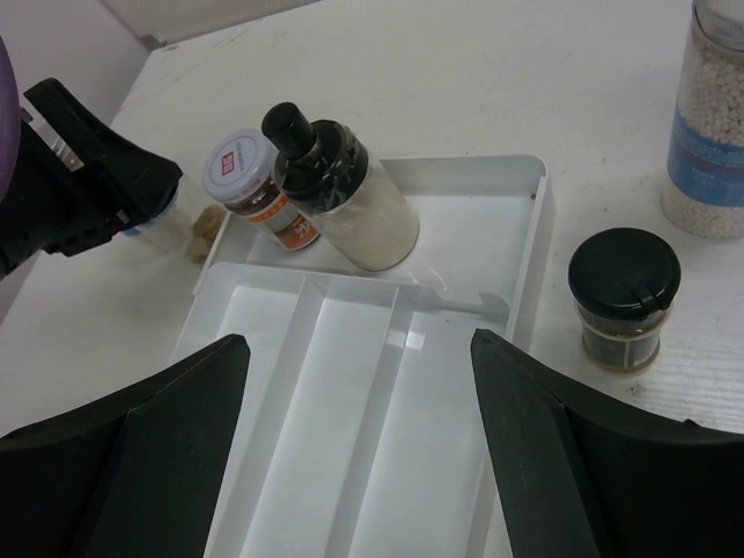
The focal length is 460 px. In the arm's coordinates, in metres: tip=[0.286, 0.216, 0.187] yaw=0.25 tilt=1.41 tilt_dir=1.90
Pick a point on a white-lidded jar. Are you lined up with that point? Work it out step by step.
White-lidded jar: at (238, 167)
Going straight down, the gripper lands at: (485, 433)
Error right in the image ≈ -0.132 m
Error up in the image ≈ 0.185 m
Image right, in the arm's axes = (cos(yaw), sin(yaw)) = (cos(0.25), sin(0.25)) = (0.969, 0.247)
Image up, in the arm's axes = (-sin(yaw), cos(yaw)) = (-0.247, 0.969)
Move = error right * image right + error up * image up = -0.132 * (0.969, 0.247) + 0.185 * (-0.247, 0.969) = (-0.174, 0.147) m
Target = tip + move = (0.286, 0.216) + (-0.174, 0.147) = (0.112, 0.363) m
Distance to move = sqrt((-0.174)^2 + 0.147^2) = 0.228 m
Lined up (within 0.02 m)? 0.228 >= 0.02, so no
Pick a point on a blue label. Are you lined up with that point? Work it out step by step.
Blue label: at (706, 167)
Going straight down, the gripper lands at: (485, 433)
Error right in the image ≈ 0.140 m
Error up in the image ≈ 0.099 m
Image right, in the arm's axes = (cos(yaw), sin(yaw)) = (cos(0.25), sin(0.25)) = (0.969, 0.247)
Image up, in the arm's axes = (-sin(yaw), cos(yaw)) = (-0.247, 0.969)
Move = error right * image right + error up * image up = 0.140 * (0.969, 0.247) + 0.099 * (-0.247, 0.969) = (0.111, 0.131) m
Target = tip + move = (0.286, 0.216) + (0.111, 0.131) = (0.397, 0.347) m
Distance to move = sqrt(0.111^2 + 0.131^2) = 0.172 m
Lined up (within 0.02 m)? 0.172 >= 0.02, so no
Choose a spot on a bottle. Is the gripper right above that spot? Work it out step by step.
Bottle: at (342, 188)
Going straight down, the gripper lands at: (485, 433)
Error right in the image ≈ -0.045 m
Error up in the image ≈ 0.131 m
Image right, in the arm's axes = (cos(yaw), sin(yaw)) = (cos(0.25), sin(0.25)) = (0.969, 0.247)
Image up, in the arm's axes = (-sin(yaw), cos(yaw)) = (-0.247, 0.969)
Move = error right * image right + error up * image up = -0.045 * (0.969, 0.247) + 0.131 * (-0.247, 0.969) = (-0.076, 0.116) m
Target = tip + move = (0.286, 0.216) + (-0.076, 0.116) = (0.210, 0.332) m
Distance to move = sqrt((-0.076)^2 + 0.116^2) = 0.139 m
Lined up (within 0.02 m)? 0.139 >= 0.02, so no
